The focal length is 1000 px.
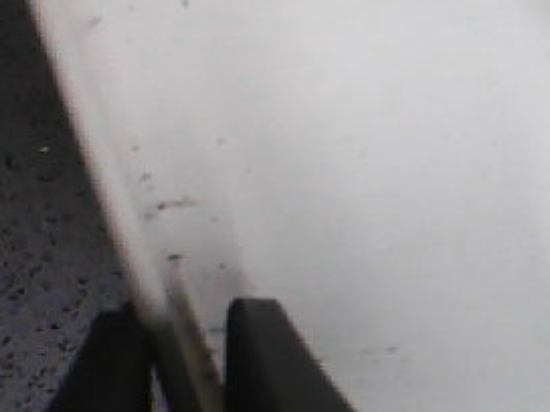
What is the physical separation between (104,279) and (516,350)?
13.0 centimetres

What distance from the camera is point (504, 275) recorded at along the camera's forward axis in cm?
14.8

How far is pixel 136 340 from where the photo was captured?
0.10 m

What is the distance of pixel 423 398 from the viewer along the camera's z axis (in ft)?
0.47

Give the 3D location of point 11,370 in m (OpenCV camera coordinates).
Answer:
(-0.065, 0.040, 0.243)

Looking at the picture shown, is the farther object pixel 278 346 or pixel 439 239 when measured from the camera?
pixel 439 239

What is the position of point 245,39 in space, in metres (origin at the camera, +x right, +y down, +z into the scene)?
(-0.004, -0.023, 0.135)

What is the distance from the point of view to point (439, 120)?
5.67 inches

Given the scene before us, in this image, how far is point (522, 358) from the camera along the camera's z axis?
0.15 m

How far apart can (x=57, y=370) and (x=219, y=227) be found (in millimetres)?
127

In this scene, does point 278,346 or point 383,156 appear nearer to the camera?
point 278,346

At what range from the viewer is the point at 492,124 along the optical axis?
0.15 meters

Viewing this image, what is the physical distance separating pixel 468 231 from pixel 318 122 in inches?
1.07

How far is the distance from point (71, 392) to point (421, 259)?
0.07m

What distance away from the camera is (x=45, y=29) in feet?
0.42

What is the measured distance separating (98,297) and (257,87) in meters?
0.13

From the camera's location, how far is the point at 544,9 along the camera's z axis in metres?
0.15

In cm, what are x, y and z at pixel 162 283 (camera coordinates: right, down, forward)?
(-1.5, 1.0, 13.1)

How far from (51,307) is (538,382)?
136 millimetres

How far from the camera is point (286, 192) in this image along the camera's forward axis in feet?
0.45

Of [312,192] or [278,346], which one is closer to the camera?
[278,346]
